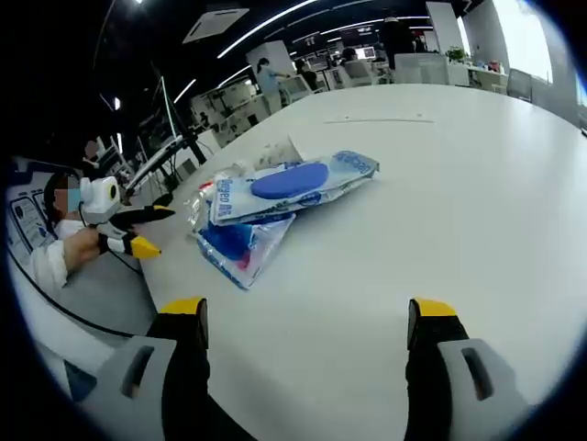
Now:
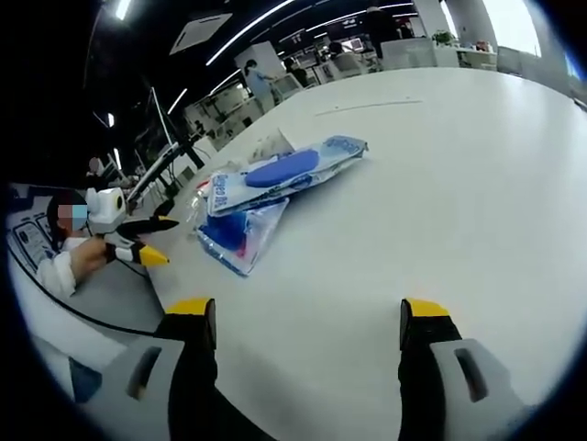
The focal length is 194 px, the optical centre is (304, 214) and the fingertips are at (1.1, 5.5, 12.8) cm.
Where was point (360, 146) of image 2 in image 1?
[371, 166]
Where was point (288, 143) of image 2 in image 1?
[297, 153]
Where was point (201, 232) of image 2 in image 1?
[200, 236]
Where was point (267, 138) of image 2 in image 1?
[275, 146]
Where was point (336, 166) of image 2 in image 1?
[345, 186]
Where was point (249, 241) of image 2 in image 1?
[252, 255]
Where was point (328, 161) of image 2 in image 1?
[338, 178]
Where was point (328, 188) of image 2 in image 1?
[337, 206]
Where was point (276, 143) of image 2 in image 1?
[285, 152]
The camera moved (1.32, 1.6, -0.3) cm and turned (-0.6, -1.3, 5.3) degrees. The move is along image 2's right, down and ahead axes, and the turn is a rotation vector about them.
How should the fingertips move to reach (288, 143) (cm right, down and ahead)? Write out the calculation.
Match in image 1: (297, 153)
Lens distortion: small
Without the rotation = (297, 153) rotated by (0.6, 1.3, -5.3) degrees = (296, 152)
Disparity in y = 152 - 143 = 9 px, too small to triangulate
Depth by eye ≈ 30.2 cm
Right of the camera ≈ -2.6 cm
Down from the camera ≈ -11.5 cm
From the fingertips = (right, down, depth) - fingertips = (-2.6, -11.5, 30.2) - (1.1, 5.5, 12.8) = (-3.7, -17.0, 17.4) cm
Between the fingers? no
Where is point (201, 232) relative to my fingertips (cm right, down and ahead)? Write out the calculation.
Match in image 1: (200, 236)
Lens distortion: too large to triangulate
Depth by eye ≈ 26.4 cm
Right of the camera ≈ -15.6 cm
Down from the camera ≈ 2.8 cm
From the fingertips = (right, down, depth) - fingertips = (-15.6, 2.8, 26.4) - (1.1, 5.5, 12.8) = (-16.7, -2.7, 13.6) cm
Between the fingers? no
